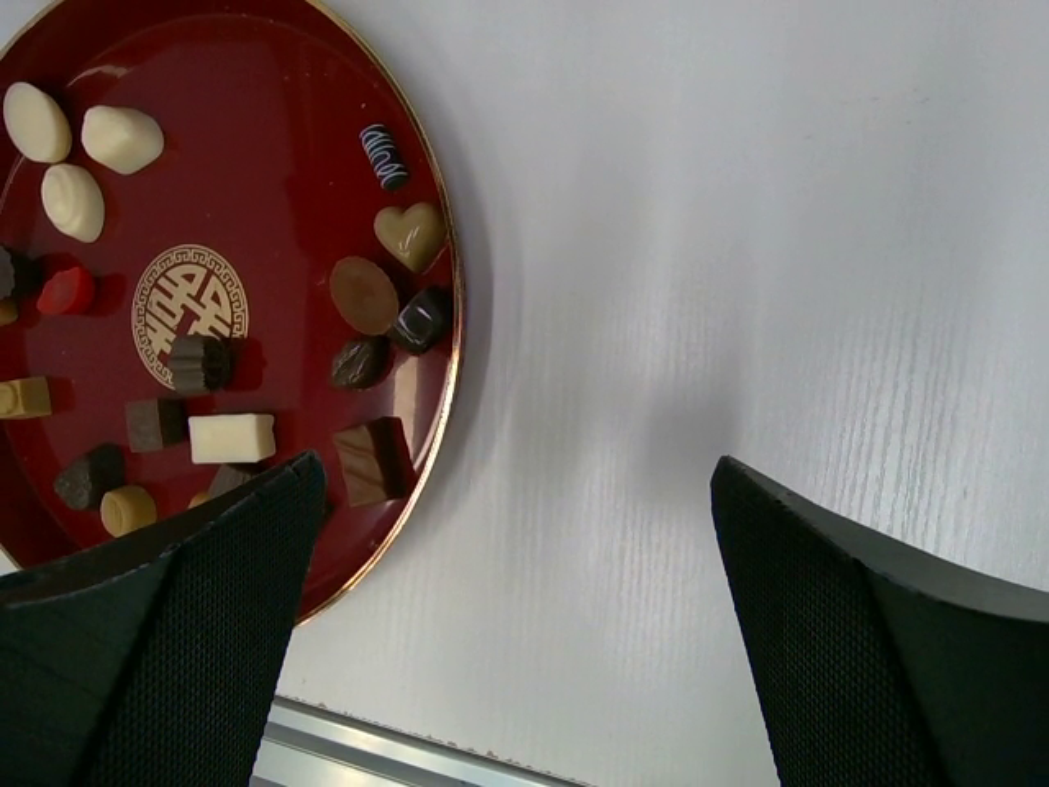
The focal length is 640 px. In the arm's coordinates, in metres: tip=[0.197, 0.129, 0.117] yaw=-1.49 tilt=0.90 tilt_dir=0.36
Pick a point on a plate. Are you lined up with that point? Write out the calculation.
Plate: at (264, 90)
Going straight down, the gripper lands at: (608, 434)
Error right in the picture ~ -0.156 m
Error up in the picture ~ 0.148 m
Picture right, in the arm's axes = (cos(yaw), sin(yaw)) = (cos(-1.49), sin(-1.49)) = (0.081, -0.997)
Picture up, in the arm's axes = (-sin(yaw), cos(yaw)) = (0.997, 0.081)
Move = error right * picture right + error up * picture up = -0.156 * (0.081, -0.997) + 0.148 * (0.997, 0.081) = (0.135, 0.168) m
Goal = tip + move = (0.197, 0.129) + (0.135, 0.168) = (0.332, 0.297) m
Distance to move = sqrt(0.135**2 + 0.168**2) = 0.216 m
Lined up (within 0.02 m)? 0.216 >= 0.02, so no
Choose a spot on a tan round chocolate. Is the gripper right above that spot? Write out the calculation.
Tan round chocolate: at (363, 291)
Going straight down, the gripper lands at: (608, 434)
Error right in the picture ~ -0.096 m
Error up in the picture ~ 0.055 m
Picture right, in the arm's axes = (cos(yaw), sin(yaw)) = (cos(-1.49), sin(-1.49)) = (0.081, -0.997)
Picture up, in the arm's axes = (-sin(yaw), cos(yaw)) = (0.997, 0.081)
Move = error right * picture right + error up * picture up = -0.096 * (0.081, -0.997) + 0.055 * (0.997, 0.081) = (0.047, 0.100) m
Goal = tip + move = (0.197, 0.129) + (0.047, 0.100) = (0.244, 0.229) m
Distance to move = sqrt(0.047**2 + 0.100**2) = 0.110 m
Lined up (within 0.02 m)? 0.110 >= 0.02, so no
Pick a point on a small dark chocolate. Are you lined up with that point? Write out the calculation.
Small dark chocolate: at (95, 474)
Going straight down, the gripper lands at: (608, 434)
Error right in the picture ~ -0.249 m
Error up in the picture ~ -0.028 m
Picture right, in the arm's axes = (cos(yaw), sin(yaw)) = (cos(-1.49), sin(-1.49)) = (0.081, -0.997)
Picture up, in the arm's axes = (-sin(yaw), cos(yaw)) = (0.997, 0.081)
Move = error right * picture right + error up * picture up = -0.249 * (0.081, -0.997) + (-0.028) * (0.997, 0.081) = (-0.048, 0.246) m
Goal = tip + move = (0.197, 0.129) + (-0.048, 0.246) = (0.149, 0.375) m
Distance to move = sqrt((-0.048)**2 + 0.246**2) = 0.251 m
Lined up (within 0.02 m)? 0.251 >= 0.02, so no
